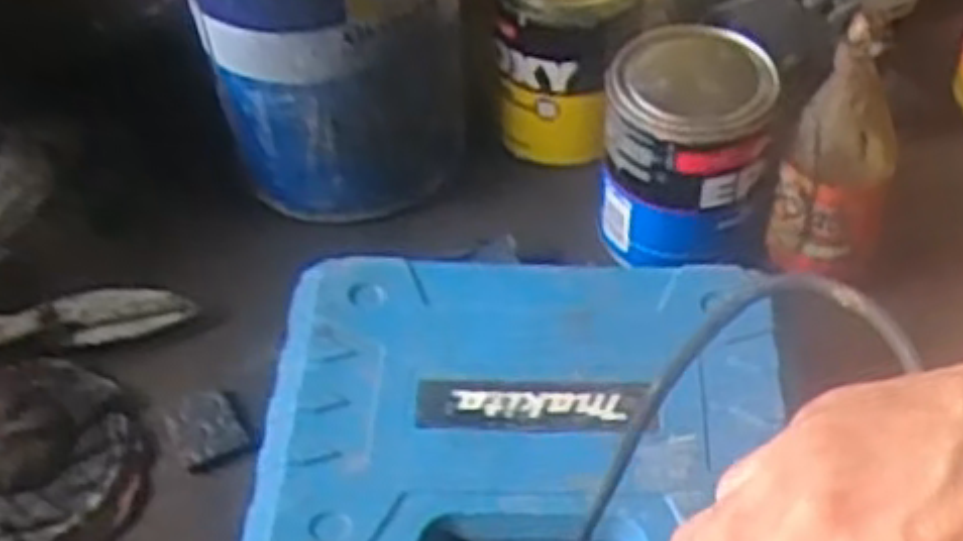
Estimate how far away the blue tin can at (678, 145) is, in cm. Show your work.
Endpoints: (686, 24), (686, 265)
Physical size ≈ 15.2 cm
Size in pixels = 265 - 24 = 241 px
Focal length ≈ 1270 px
Distance from the camera = focal length · physical size / size in pixels = 1270 · 15.2 / 241 = 80.1 cm
